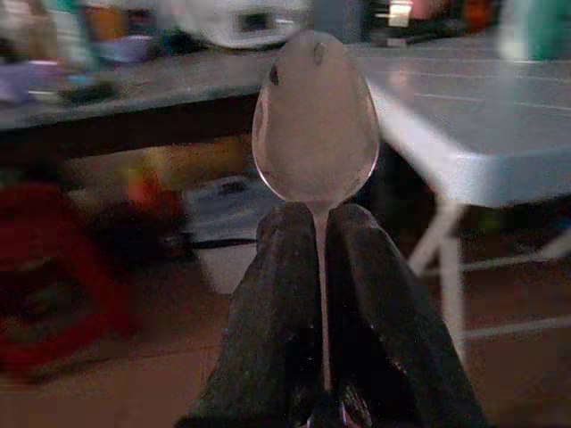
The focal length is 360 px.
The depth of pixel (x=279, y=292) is 6.2cm.
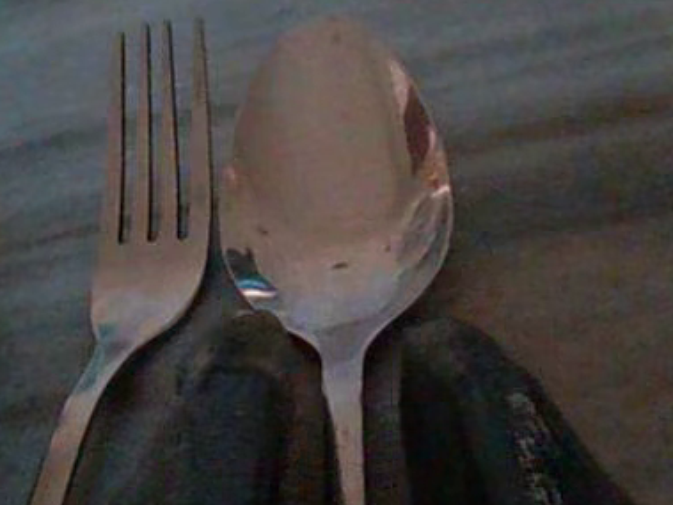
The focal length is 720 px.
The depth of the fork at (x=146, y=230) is 12.3cm.
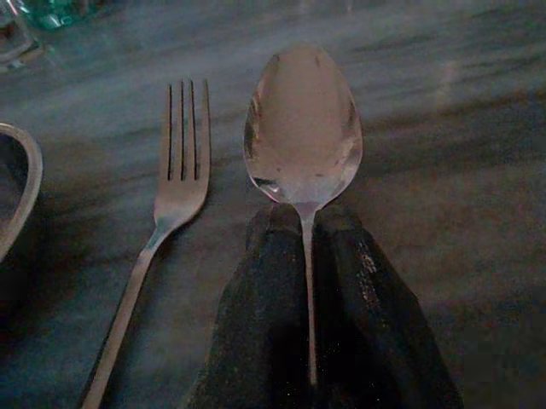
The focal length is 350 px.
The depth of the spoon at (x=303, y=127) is 12.4cm.
